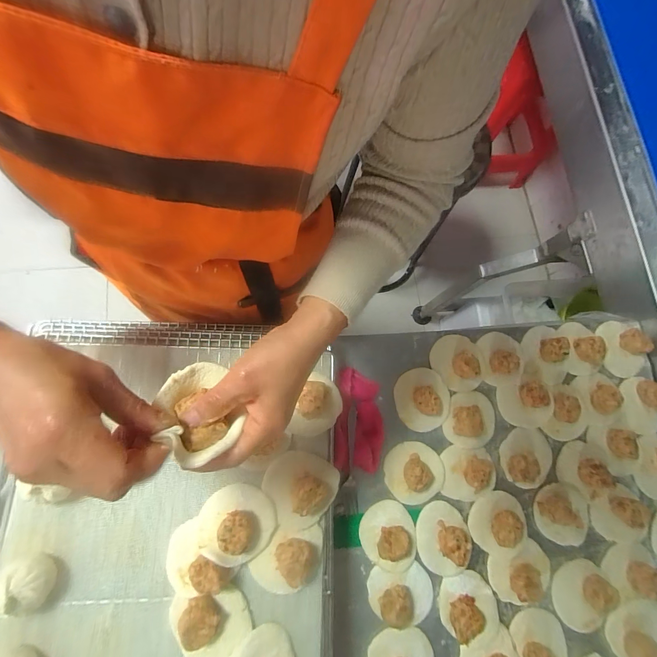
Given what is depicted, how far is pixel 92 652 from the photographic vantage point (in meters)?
0.370

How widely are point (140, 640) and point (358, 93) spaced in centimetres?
56.7

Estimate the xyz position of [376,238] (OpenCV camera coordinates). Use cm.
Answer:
(4.2, -7.9, 29.3)

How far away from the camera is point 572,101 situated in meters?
0.694

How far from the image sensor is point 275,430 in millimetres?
257

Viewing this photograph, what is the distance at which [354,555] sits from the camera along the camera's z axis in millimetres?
475

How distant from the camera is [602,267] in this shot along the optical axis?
675 mm

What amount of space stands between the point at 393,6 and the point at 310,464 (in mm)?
428

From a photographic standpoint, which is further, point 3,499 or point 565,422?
point 565,422

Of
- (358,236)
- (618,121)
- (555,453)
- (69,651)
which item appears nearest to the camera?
(358,236)

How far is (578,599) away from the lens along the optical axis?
470 mm

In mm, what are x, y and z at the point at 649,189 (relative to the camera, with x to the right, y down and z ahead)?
(586, -253, 615)

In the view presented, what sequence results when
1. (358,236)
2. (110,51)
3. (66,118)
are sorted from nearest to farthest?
(110,51), (66,118), (358,236)

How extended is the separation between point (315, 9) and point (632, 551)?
728mm

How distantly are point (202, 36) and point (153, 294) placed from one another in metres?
0.325

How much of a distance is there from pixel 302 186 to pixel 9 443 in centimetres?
23.2

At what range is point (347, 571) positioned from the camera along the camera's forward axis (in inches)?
18.47

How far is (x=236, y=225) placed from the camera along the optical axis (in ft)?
0.880

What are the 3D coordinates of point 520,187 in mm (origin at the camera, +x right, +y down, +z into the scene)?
(879, -643, 1540)

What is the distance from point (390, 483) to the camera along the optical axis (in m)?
0.497

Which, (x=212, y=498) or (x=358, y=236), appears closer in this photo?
(x=358, y=236)

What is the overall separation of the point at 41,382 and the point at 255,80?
7.94 inches

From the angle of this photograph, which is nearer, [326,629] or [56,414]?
[56,414]
